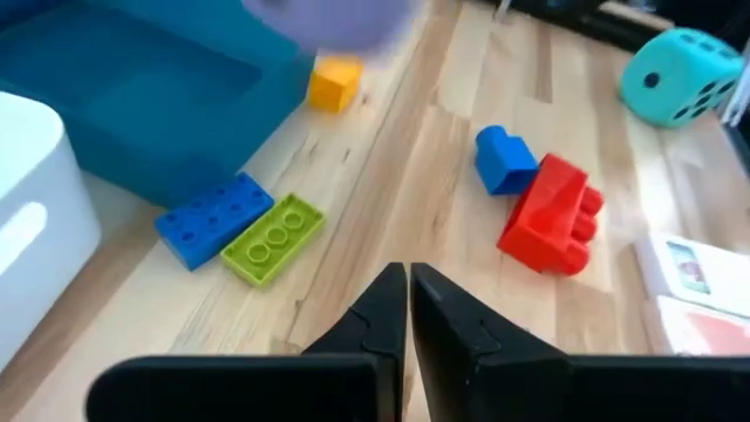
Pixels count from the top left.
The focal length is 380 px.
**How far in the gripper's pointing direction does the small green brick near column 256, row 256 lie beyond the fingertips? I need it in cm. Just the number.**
11.4

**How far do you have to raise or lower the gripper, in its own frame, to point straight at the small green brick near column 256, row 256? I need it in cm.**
down 4.8

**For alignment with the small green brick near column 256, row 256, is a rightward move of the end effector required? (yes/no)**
no

